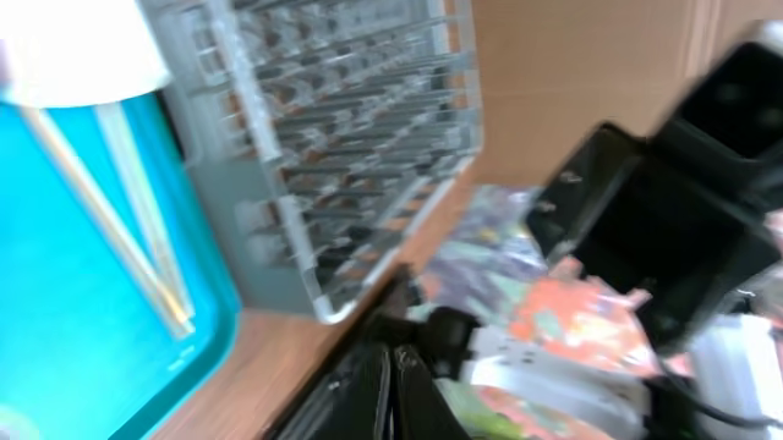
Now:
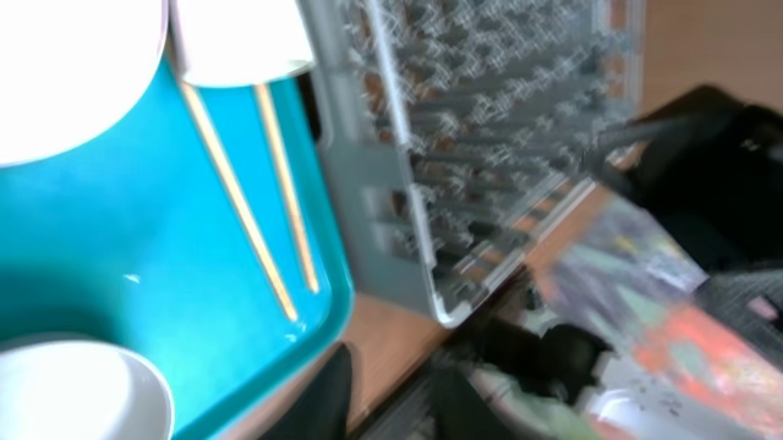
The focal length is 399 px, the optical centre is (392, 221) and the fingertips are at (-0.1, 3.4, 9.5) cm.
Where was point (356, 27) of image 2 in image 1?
[212, 53]
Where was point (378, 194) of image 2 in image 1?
[253, 208]
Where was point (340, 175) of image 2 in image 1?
[213, 193]
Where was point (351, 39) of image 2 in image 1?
[208, 64]
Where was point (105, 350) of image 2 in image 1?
out of view
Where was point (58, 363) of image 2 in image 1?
out of view
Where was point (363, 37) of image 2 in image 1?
[221, 61]
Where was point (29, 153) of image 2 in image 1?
out of view
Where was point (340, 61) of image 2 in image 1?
[200, 85]
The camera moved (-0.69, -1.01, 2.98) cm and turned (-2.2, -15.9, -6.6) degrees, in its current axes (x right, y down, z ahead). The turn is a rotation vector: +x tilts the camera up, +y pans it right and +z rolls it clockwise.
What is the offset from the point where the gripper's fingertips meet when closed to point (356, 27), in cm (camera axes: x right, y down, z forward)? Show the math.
Same point in image 1: (212, 53)
Lens distortion: small
Without the rotation = (212, 53) rotated by (2.2, 15.9, 6.6) degrees = (351, 35)
Shift in y = 35 − 27 = 8 px, too small to triangulate
Estimated depth ≈ 24.9 cm
Right of the camera = (x − centre x) × depth ÷ focal length = (356 − 392) × 24.9 ÷ 399 = -2.2 cm
Down from the camera = (y − centre y) × depth ÷ focal length = (27 − 221) × 24.9 ÷ 399 = -12.1 cm
From the fingertips = (right, down, depth) − fingertips = (-2.2, -12.1, 24.9) − (-0.1, 3.4, 9.5) = (-2.1, -15.5, 15.4) cm
Would closing now pinch that exact spot? no
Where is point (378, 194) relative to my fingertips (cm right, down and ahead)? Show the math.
Same point in image 1: (253, 208)
Lens distortion: small
Without the rotation = (253, 208) rotated by (2.2, 15.9, 6.6) degrees = (372, 185)
Shift in y = 185 − 194 = -9 px, too small to triangulate
Estimated depth ≈ 30.3 cm
Right of the camera = (x − centre x) × depth ÷ focal length = (378 − 392) × 30.3 ÷ 399 = -1.1 cm
Down from the camera = (y − centre y) × depth ÷ focal length = (194 − 221) × 30.3 ÷ 399 = -2.1 cm
From the fingertips = (right, down, depth) − fingertips = (-1.1, -2.1, 30.3) − (-0.1, 3.4, 9.5) = (-1.0, -5.5, 20.8) cm
Would closing now pinch that exact spot? no
